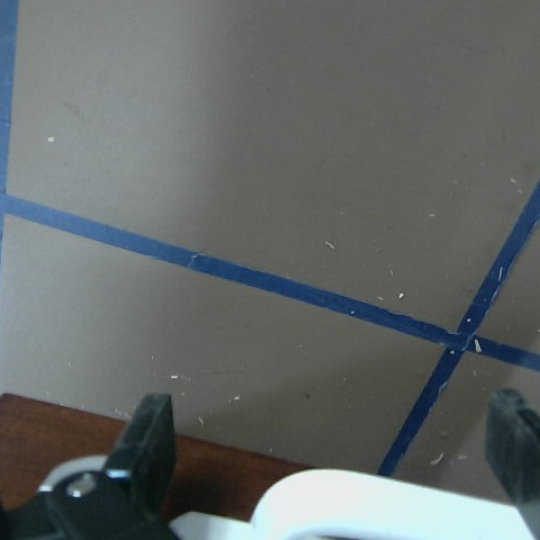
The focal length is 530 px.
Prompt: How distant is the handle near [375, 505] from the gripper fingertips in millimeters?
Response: 40mm

